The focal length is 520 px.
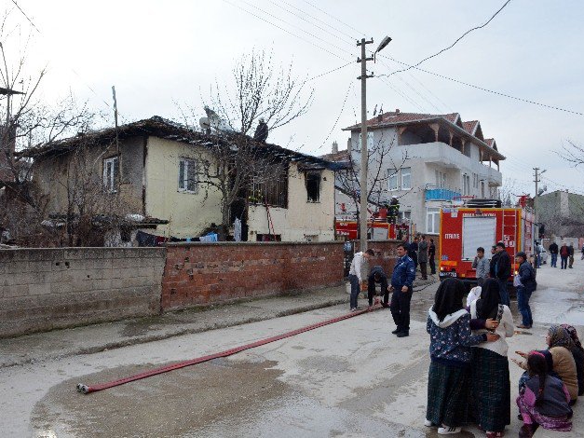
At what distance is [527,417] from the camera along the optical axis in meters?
5.22

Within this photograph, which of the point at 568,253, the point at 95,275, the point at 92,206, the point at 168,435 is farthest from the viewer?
the point at 568,253

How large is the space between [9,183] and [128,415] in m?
14.3

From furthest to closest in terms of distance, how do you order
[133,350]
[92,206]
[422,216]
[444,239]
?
[422,216], [444,239], [92,206], [133,350]

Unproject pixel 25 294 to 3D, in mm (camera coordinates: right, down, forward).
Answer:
(-4550, 1297, 8982)

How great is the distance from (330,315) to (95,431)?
27.0ft

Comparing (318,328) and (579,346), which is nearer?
(579,346)

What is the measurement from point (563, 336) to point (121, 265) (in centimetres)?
809

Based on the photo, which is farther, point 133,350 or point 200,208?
point 200,208

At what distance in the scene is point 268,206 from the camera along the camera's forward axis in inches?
836

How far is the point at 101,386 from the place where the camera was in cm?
642

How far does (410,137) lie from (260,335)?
33229 millimetres

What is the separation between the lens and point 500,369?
513cm

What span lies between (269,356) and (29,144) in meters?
12.0

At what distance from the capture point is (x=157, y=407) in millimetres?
5770

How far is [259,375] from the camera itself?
7.21 metres

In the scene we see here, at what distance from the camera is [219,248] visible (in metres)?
13.0

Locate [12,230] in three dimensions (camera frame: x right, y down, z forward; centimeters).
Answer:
(-737, 31, 1388)

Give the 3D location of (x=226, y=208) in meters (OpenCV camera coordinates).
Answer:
(-2.19, -0.36, 17.63)

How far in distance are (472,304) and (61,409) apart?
4.50 m

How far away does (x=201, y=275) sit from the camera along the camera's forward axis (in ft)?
40.8

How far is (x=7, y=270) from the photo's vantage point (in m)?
8.77

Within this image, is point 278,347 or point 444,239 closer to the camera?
point 278,347
